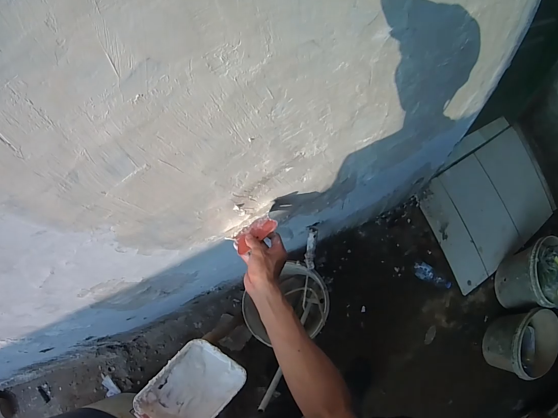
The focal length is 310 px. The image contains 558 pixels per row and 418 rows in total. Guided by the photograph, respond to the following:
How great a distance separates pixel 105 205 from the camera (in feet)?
1.178

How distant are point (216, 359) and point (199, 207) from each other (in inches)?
10.41

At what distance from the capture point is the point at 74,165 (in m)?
0.269

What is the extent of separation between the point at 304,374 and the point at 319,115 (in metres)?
0.379

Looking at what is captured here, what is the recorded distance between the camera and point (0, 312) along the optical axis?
444mm

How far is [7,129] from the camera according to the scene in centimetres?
18.1

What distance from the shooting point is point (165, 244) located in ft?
1.897

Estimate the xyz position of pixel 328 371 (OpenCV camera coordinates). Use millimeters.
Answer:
(82, 237, 416)

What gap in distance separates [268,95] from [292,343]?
354 mm

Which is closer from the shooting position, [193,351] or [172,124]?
[172,124]

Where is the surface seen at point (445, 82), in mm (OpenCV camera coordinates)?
(356, -259, 544)

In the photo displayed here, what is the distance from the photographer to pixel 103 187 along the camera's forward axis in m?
0.330

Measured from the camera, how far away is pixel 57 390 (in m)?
1.350

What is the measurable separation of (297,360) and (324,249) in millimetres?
1101

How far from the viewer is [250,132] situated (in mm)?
387

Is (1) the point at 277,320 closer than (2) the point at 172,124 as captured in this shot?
No

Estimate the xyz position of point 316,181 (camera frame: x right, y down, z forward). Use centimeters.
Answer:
(7.9, -5.8, 65.6)

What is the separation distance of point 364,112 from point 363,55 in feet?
0.477

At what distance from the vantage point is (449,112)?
0.701m

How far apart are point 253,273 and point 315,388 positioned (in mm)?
217
